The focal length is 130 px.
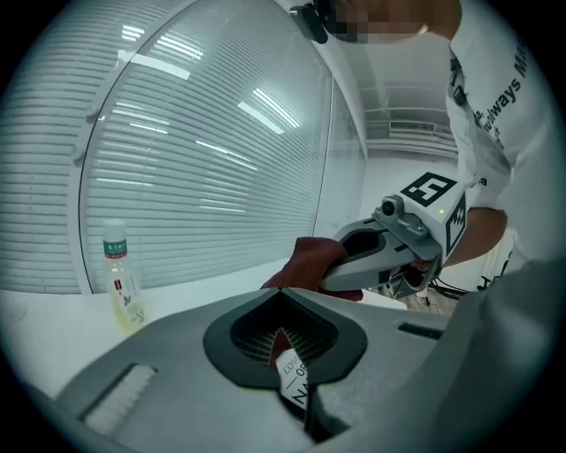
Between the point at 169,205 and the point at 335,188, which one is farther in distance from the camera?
the point at 335,188

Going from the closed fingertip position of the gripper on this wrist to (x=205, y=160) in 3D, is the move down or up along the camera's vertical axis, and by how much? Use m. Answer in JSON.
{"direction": "up", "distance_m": 0.248}

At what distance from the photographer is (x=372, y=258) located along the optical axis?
0.412 ft

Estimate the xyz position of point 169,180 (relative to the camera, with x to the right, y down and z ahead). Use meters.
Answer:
(-0.302, -0.117, 0.279)

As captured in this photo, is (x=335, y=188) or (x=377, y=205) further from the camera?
(x=377, y=205)

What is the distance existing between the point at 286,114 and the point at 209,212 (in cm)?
58.4

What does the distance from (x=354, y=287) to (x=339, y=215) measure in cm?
142.9

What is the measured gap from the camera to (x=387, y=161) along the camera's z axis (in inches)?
93.98

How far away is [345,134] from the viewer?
1214 millimetres

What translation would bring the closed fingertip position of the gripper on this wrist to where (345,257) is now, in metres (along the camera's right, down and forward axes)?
(0.064, -0.015, 0.035)

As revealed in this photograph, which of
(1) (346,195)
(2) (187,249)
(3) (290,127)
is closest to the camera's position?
(2) (187,249)

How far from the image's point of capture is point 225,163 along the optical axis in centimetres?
39.7

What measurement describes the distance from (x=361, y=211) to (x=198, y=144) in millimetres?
3072

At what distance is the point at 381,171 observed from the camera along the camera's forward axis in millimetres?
2469

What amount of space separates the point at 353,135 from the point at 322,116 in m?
1.027

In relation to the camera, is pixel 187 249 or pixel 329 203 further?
pixel 329 203

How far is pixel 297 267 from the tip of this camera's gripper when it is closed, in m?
0.032

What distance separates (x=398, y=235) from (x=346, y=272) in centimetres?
8.1

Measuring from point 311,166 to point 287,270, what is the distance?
0.793 m

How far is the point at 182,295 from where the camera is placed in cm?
28.8

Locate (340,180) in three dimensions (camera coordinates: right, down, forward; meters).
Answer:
(0.564, -0.445, 1.241)

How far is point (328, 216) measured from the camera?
1.160m

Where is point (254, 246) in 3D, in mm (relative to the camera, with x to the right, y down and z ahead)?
(-127, 91, 563)

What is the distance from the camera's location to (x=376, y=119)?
202.6 centimetres

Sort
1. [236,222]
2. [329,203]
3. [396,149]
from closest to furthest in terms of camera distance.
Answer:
[236,222] → [329,203] → [396,149]

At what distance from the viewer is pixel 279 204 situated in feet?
2.088

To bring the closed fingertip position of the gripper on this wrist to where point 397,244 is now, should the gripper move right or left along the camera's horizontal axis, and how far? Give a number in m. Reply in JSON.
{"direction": "right", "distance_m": 0.123}
